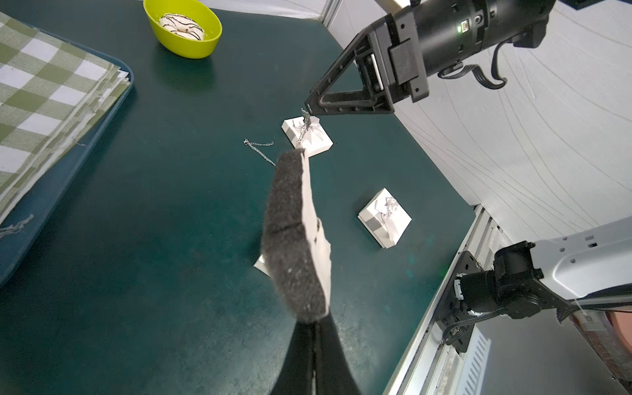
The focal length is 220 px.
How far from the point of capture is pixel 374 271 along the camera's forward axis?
14.61 inches

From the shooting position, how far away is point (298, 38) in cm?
60.1

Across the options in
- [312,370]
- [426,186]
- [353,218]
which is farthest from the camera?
[426,186]

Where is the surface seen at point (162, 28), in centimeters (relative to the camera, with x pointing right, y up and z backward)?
(-23.0, 23.3, -33.8)

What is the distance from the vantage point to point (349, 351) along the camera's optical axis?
0.970 ft

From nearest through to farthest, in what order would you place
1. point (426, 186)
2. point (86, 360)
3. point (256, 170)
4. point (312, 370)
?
point (312, 370) < point (86, 360) < point (256, 170) < point (426, 186)

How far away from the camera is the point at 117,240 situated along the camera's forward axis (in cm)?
24.0

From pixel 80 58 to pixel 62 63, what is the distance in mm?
20

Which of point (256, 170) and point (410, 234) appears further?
point (410, 234)

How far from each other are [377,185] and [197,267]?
0.359 m

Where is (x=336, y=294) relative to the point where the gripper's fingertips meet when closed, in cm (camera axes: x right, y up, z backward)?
(3.5, -9.1, -22.8)

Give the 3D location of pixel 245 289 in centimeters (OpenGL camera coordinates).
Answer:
(-8.3, -11.4, -27.3)

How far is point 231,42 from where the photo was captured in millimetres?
472

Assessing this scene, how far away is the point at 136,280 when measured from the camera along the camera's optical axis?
231 millimetres

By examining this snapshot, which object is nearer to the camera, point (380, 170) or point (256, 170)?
point (256, 170)

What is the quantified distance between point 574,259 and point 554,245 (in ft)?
0.088

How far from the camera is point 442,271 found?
444 mm

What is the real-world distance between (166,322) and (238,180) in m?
0.181

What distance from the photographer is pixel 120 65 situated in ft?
1.051

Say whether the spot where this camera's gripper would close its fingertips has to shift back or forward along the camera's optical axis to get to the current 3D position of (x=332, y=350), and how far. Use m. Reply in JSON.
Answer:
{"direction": "back", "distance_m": 0.027}

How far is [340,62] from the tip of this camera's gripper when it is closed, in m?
0.208

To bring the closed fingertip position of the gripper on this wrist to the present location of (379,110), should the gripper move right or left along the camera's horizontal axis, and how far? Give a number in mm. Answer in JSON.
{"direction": "right", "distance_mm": 69}

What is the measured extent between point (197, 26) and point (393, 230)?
0.481 metres

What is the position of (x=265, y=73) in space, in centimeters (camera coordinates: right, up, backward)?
(-10.0, 23.6, -47.6)

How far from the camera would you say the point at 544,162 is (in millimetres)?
510

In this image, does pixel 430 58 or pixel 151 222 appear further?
pixel 151 222

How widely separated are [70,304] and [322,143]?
37.6 centimetres
